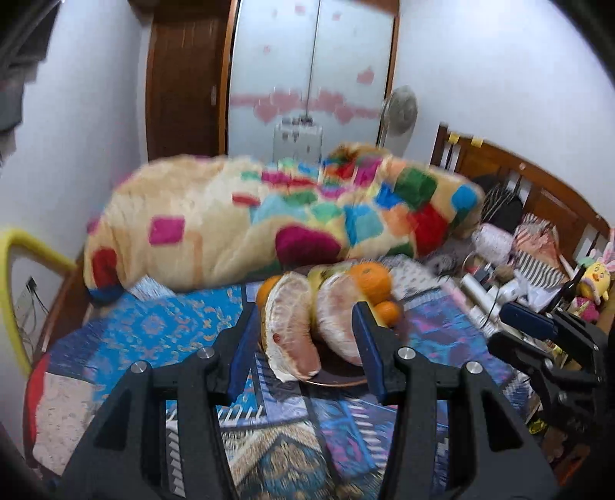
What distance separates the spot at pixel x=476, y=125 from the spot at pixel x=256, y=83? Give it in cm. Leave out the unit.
169.8
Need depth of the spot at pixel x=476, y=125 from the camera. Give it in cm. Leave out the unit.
110.0
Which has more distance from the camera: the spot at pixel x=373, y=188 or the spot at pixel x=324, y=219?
spot at pixel x=373, y=188
